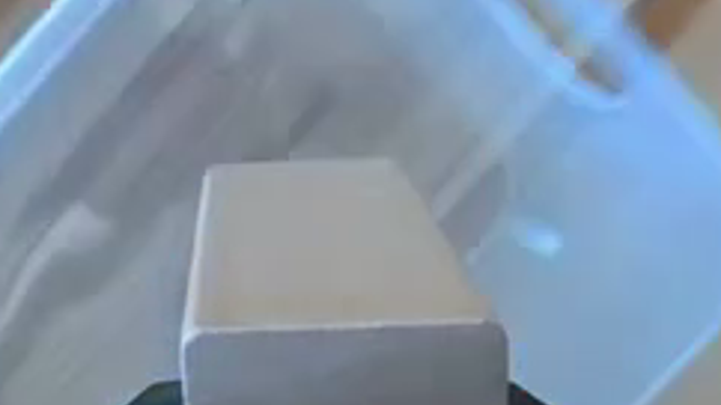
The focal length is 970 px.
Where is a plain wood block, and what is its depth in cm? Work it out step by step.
Pixel: (344, 337)
Edges: (183, 383), (504, 372)
Apparent span = sqrt((504 - 183)^2 + (383 - 372)^2) = 321 px
Real span: about 2.9 cm
Distance from the camera = focal length * real span / apparent span = 970 * 2.9 / 321 = 8.8 cm
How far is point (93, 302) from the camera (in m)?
0.253
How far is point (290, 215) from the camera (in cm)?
12.4
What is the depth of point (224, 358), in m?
0.088
